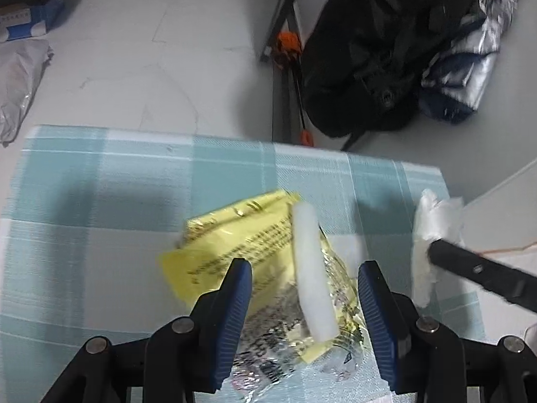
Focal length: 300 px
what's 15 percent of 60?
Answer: it's 9
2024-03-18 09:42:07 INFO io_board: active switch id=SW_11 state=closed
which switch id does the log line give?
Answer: SW_11
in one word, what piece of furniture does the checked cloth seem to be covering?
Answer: table
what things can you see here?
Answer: there's a yellow and clear crinkly wrapper, a white stick-like piece, a checked cloth, a black bag-like thing, a shiny silver and blue item and dark gripper fingers.
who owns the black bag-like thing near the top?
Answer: the photo doesn't show who owns it, so i can't tell.
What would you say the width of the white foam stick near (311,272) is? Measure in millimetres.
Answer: 20 millimeters
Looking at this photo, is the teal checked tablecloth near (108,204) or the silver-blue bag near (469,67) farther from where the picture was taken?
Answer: the silver-blue bag
